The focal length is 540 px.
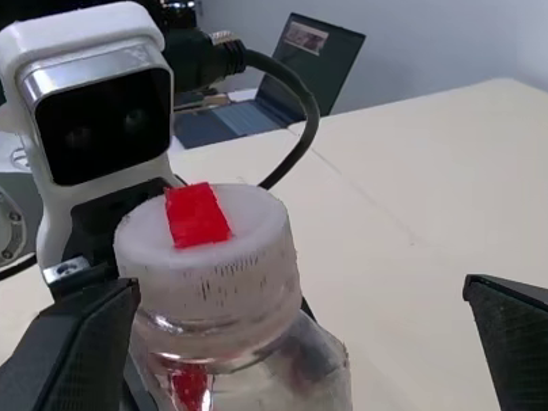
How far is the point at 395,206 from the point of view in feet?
1.77

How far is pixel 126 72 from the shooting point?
0.16 metres

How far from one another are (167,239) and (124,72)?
0.06 meters

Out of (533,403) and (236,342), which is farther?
(236,342)

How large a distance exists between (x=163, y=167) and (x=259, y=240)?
0.273ft

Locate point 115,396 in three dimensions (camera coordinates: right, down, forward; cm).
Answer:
(-2.6, 3.1, 8.5)

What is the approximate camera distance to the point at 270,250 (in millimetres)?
123

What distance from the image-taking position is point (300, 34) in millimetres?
1131

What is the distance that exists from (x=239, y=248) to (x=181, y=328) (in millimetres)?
24

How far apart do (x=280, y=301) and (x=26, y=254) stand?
171mm

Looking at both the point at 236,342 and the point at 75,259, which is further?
the point at 75,259

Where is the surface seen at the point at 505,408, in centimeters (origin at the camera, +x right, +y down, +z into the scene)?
(3.9, 3.5, 9.1)

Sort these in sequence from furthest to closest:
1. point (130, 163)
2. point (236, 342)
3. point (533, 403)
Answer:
point (130, 163), point (236, 342), point (533, 403)

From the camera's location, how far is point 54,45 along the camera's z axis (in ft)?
0.51

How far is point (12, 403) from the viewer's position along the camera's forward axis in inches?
2.37

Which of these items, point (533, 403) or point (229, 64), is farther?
point (229, 64)

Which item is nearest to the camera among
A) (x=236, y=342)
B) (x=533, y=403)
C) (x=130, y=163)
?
(x=533, y=403)

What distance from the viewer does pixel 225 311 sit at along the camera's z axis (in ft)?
0.40

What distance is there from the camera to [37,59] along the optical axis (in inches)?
6.02

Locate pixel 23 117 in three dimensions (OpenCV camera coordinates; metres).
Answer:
(-0.072, -0.025, 0.155)

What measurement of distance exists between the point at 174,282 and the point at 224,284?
0.01 meters

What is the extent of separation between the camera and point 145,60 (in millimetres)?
164
